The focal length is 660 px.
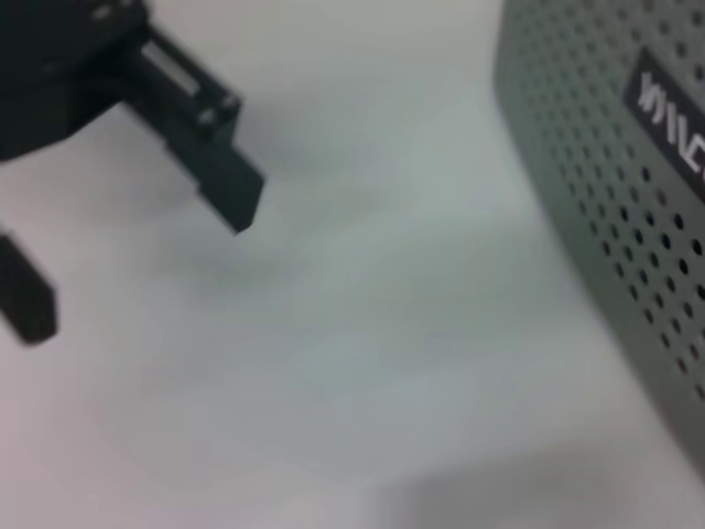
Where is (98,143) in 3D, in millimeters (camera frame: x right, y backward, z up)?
(-133, -344, 63)

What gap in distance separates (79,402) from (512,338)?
0.176m

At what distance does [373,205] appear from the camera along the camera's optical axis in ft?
1.042

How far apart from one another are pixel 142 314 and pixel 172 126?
4.14 inches

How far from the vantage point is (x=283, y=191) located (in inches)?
12.76

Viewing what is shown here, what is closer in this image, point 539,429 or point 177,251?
point 539,429

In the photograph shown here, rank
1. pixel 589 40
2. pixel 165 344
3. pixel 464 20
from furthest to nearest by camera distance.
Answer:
1. pixel 464 20
2. pixel 165 344
3. pixel 589 40

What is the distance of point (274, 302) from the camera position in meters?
0.289

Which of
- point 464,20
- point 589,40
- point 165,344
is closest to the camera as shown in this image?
point 589,40

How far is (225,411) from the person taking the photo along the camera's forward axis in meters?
0.262

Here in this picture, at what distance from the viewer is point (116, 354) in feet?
0.911

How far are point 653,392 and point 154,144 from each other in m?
0.258

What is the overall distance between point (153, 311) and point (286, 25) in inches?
7.67

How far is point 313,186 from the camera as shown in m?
0.325

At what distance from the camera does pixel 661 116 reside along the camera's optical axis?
0.199 m

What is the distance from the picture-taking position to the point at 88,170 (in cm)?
33.4

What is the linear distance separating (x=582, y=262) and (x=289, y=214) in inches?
5.25

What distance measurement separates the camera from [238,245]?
0.307 meters

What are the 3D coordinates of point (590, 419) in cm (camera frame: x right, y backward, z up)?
(8.8, -25.5, -5.8)

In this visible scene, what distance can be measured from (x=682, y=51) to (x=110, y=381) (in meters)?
0.232

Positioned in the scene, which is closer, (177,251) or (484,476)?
(484,476)

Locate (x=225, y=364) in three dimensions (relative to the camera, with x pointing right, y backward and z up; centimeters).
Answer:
(-5.5, -27.4, -4.0)
